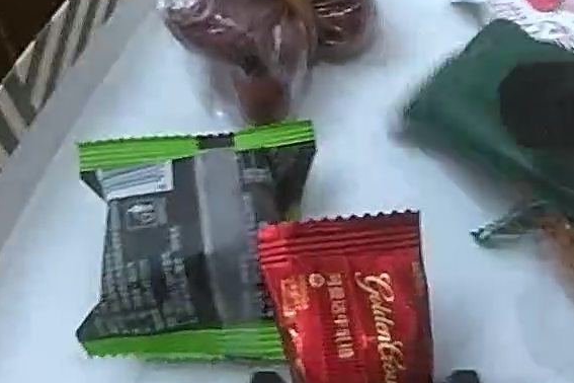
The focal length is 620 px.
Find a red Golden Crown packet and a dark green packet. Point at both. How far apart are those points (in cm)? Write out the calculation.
Red Golden Crown packet: at (345, 284), depth: about 12.3 cm
Dark green packet: at (187, 202), depth: about 13.0 cm
Difference in the image plane: about 3.8 cm
Depth difference = 13.0 - 12.3 = 0.7 cm
Straight-line distance = sqrt(difference in the image plane^2 + depth difference^2) = sqrt(3.8^2 + 0.7^2) = 3.9 cm
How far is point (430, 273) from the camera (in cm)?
15.4
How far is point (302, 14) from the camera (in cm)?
17.5
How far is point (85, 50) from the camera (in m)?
0.180
